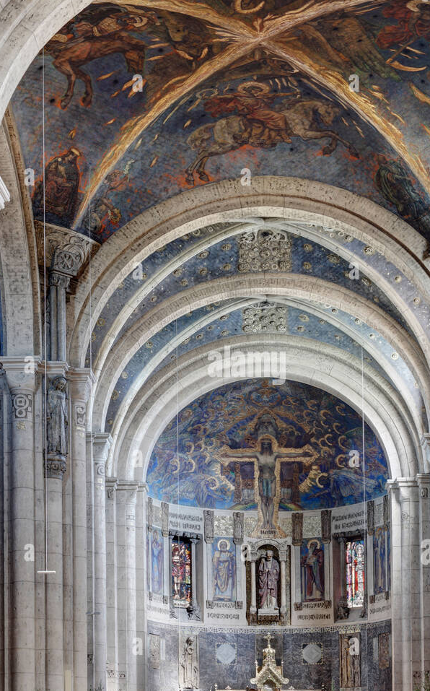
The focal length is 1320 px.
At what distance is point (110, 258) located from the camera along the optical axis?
78.3ft

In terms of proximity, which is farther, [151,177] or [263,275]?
[263,275]

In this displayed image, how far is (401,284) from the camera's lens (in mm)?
26052

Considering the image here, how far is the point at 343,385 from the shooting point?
33.5m

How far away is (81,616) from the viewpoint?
2207 cm

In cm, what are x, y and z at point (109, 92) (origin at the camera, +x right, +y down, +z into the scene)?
(-164, -391, 2074)

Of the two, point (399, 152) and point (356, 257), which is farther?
point (356, 257)

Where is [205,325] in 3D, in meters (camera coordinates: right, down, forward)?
(-0.21, -0.48, 31.65)

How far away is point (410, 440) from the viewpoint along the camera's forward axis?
1258 inches

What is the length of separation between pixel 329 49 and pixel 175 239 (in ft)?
20.8

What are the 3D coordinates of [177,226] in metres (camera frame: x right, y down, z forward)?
(-0.68, -2.19, 24.55)

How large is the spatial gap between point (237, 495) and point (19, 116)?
20.4 meters

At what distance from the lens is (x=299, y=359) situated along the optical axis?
1323 inches

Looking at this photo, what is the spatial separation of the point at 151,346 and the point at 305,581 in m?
10.7

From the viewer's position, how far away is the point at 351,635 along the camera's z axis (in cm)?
3634

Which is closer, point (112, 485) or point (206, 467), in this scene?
point (112, 485)

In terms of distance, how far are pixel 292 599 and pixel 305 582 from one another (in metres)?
0.63

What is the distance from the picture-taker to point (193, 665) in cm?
3617

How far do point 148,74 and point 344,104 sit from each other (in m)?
3.38

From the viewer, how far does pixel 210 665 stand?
36527mm

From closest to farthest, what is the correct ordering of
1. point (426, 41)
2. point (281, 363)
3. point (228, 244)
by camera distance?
point (426, 41) < point (228, 244) < point (281, 363)

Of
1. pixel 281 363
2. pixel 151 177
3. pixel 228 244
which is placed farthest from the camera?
pixel 281 363

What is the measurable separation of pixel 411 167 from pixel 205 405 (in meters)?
15.7
